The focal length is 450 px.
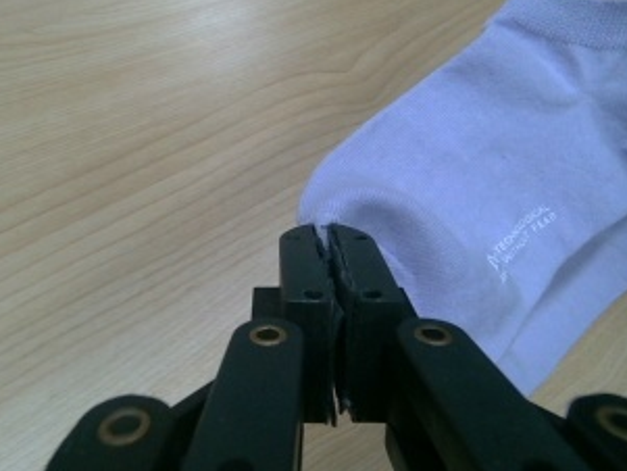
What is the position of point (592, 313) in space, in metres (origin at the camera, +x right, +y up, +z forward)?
(0.123, -0.035, 0.210)

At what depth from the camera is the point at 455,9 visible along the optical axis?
0.310 m

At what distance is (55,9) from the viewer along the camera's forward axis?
24.4cm

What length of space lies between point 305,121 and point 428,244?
146 mm

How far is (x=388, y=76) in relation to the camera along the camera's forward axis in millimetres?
266

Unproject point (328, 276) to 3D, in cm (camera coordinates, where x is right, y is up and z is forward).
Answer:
(0.3, -0.8, 8.9)

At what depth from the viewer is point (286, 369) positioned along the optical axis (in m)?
0.064

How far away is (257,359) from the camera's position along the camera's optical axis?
0.065 metres

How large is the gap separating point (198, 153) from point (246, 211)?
40mm

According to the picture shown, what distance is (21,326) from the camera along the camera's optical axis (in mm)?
161

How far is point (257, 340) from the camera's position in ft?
0.229

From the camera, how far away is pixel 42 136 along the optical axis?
0.202 meters

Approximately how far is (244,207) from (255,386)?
0.493ft

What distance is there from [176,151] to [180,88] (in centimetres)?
4.2

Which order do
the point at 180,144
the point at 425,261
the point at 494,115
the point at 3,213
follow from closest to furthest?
the point at 425,261 < the point at 494,115 < the point at 3,213 < the point at 180,144

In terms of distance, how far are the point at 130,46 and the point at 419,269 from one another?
0.213m

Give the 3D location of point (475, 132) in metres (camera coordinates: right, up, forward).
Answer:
(0.050, 0.032, 0.146)

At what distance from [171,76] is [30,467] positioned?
188 mm

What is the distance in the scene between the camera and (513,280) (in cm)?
13.0

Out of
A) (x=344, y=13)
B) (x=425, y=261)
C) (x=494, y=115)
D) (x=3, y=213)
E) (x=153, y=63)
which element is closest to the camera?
(x=425, y=261)

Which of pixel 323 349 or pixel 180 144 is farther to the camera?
pixel 180 144

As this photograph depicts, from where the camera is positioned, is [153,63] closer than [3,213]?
No

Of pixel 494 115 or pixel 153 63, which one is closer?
pixel 494 115
